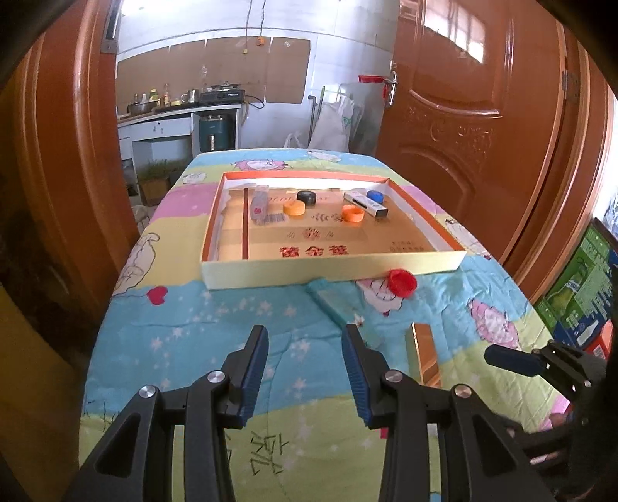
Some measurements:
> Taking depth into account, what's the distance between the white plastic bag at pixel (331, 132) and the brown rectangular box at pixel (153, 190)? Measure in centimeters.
Estimated: 139.7cm.
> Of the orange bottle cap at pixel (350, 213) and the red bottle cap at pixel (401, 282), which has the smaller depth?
The red bottle cap is nearer the lens.
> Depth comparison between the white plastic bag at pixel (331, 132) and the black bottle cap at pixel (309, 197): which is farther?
The white plastic bag is more distant.
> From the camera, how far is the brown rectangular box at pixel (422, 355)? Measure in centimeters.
15.6cm, roughly.
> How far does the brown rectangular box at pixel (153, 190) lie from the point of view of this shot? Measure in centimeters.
Its depth is about 150.4cm.
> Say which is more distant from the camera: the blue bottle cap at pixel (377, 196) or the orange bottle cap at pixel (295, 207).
The farther one is the blue bottle cap.
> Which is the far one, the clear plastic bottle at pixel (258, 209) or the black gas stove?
The black gas stove is deeper.
